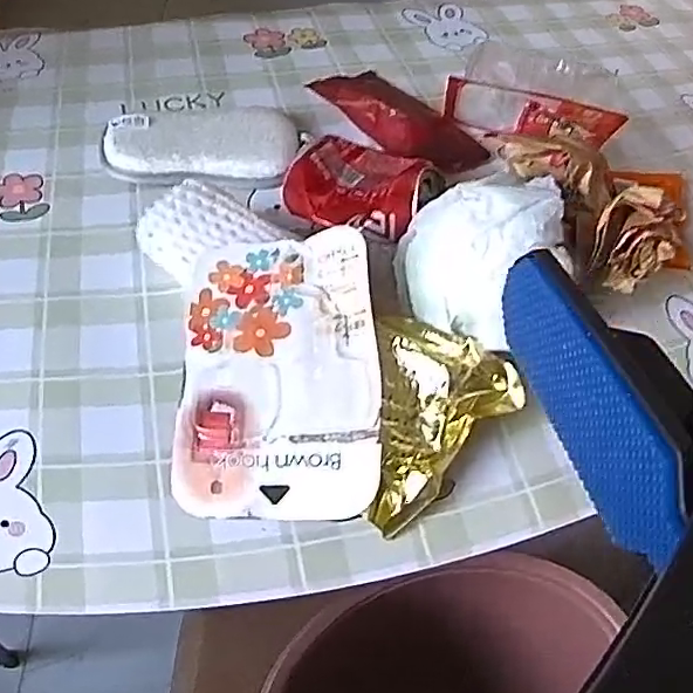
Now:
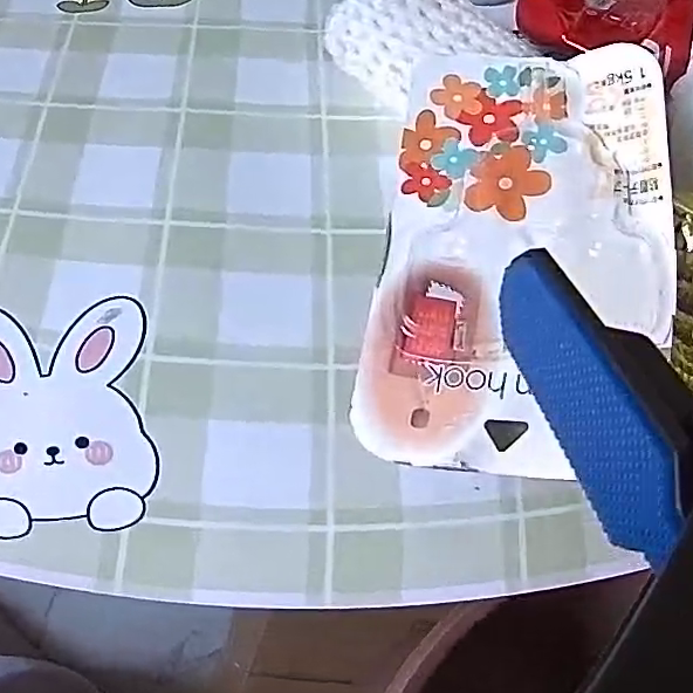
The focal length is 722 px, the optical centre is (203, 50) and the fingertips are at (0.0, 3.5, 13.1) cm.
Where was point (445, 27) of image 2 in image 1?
[218, 226]
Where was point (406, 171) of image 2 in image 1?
[193, 331]
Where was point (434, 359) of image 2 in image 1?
[220, 450]
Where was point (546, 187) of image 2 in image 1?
[288, 332]
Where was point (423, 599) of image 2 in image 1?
[234, 601]
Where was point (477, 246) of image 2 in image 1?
[240, 376]
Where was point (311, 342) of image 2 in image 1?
[144, 448]
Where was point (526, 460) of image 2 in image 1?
[294, 509]
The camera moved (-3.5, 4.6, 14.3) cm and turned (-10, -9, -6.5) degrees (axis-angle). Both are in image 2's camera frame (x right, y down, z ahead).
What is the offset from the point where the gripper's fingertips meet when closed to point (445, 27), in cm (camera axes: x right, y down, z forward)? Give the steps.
Match in image 1: (218, 226)
Lens distortion: too large to triangulate
Depth ≈ 30.2 cm
Right of the camera ≈ 10.5 cm
Down from the camera ≈ -1.0 cm
Offset = (right, down, depth) - fingertips = (10.5, -1.0, 30.2) - (0.0, 3.5, 13.1) = (10.5, -4.5, 17.1) cm
Between the fingers? no
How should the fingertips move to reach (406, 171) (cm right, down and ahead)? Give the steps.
Match in image 1: (193, 331)
Lens distortion: too large to triangulate
Depth ≈ 26.6 cm
Right of the camera ≈ 7.8 cm
Down from the camera ≈ 4.6 cm
Offset = (right, down, depth) - fingertips = (7.8, 4.6, 26.6) - (0.0, 3.5, 13.1) = (7.8, 1.1, 13.5) cm
Between the fingers? no
